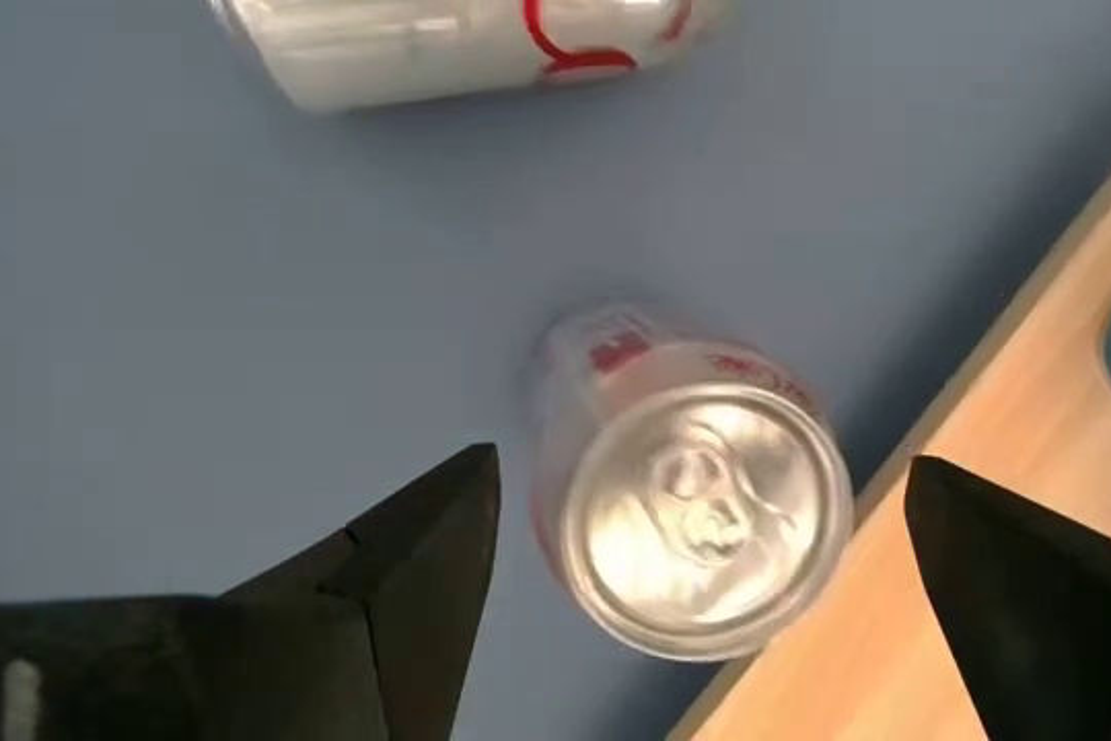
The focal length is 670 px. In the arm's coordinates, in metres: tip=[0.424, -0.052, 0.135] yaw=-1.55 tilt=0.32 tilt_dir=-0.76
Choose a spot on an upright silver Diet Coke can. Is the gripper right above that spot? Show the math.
Upright silver Diet Coke can: at (692, 513)
Going straight down, the gripper lands at: (681, 460)
Gap right in the picture ≈ 0.002 m
Gap up in the picture ≈ -0.011 m
Picture right, in the arm's axes = (cos(yaw), sin(yaw)) = (cos(-1.55), sin(-1.55)) = (0.021, -1.000)
Picture up, in the arm's axes = (-sin(yaw), cos(yaw)) = (1.000, 0.021)
Move = gap right * picture right + gap up * picture up = 0.002 * (0.021, -1.000) + (-0.011) * (1.000, 0.021) = (-0.011, -0.002) m
New position = tip + move = (0.424, -0.052) + (-0.011, -0.002) = (0.413, -0.054) m
Distance to move = sqrt((-0.011)^2 + (-0.002)^2) = 0.011 m
Lined up (within 0.02 m)? 0.011 < 0.02, so yes
